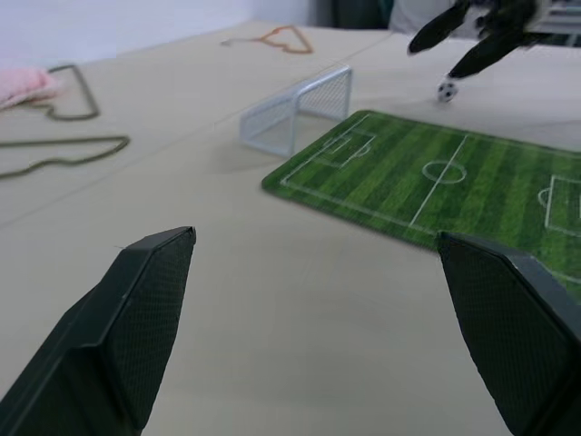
Q: The spot at x=241, y=182 vs the spot at x=213, y=134, which is nearer the lens?
A: the spot at x=241, y=182
Q: Can you tell me which is farther away, the spot at x=273, y=132 or the spot at x=161, y=193?
A: the spot at x=273, y=132
Q: From the camera's viewpoint, is the spot at x=336, y=75 closer in than the spot at x=131, y=282?
A: no
Q: What's the depth of the spot at x=577, y=307 in this frame?
A: 6.2 centimetres
Q: How far apart are the spot at x=131, y=282 and the spot at x=273, y=132 in real space, point to point?
A: 31.3 centimetres
